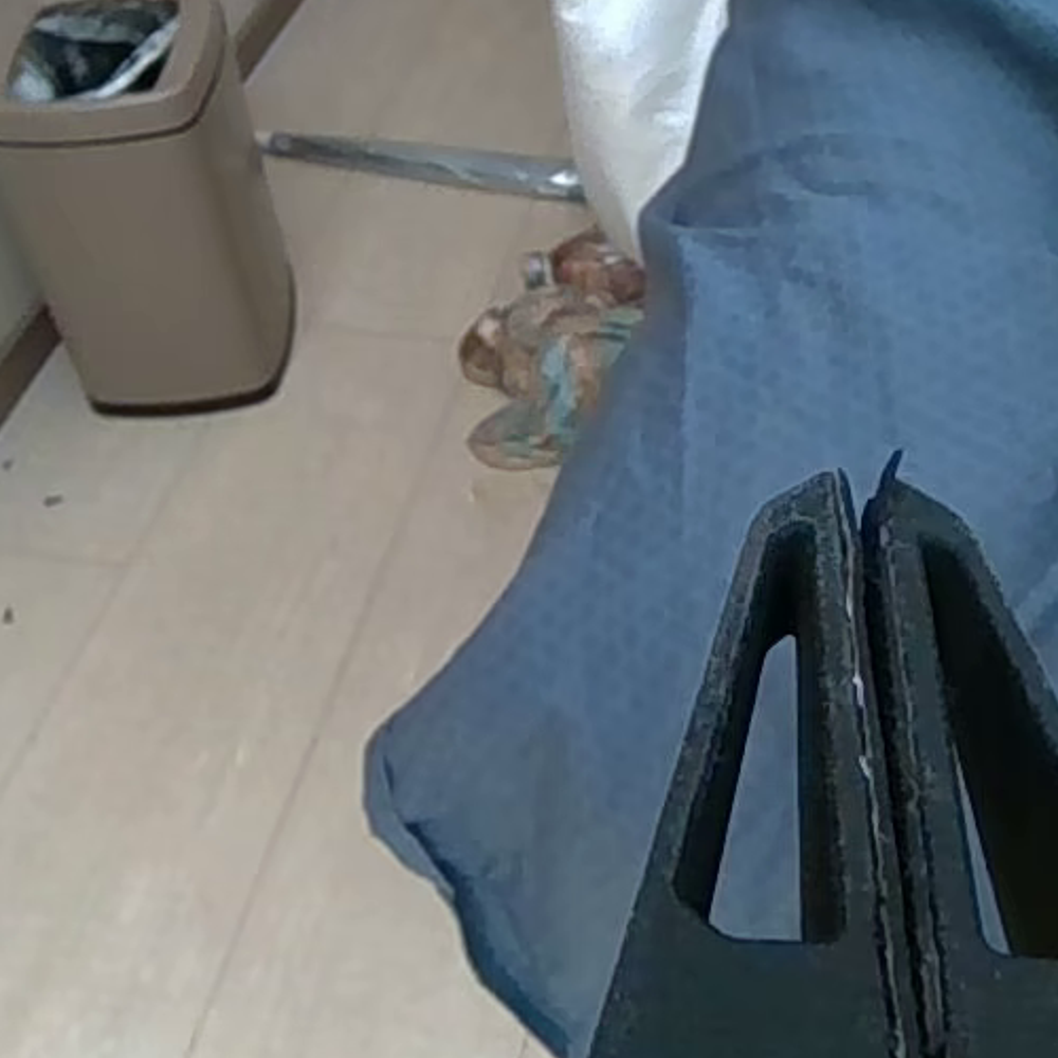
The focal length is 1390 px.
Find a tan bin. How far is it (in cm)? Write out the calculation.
Position in the image: (134, 195)
Endpoints: (15, 229), (259, 159)
Size in the image = sqrt((259 - 15)^2 + (229 - 159)^2) = 254 px
Real size ≈ 18.3 cm
Distance = focal length * real size / size in the image = 1390 * 18.3 / 254 = 100.1 cm
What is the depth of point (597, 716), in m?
0.37
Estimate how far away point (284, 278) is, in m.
1.19
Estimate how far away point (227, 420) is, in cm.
115.0
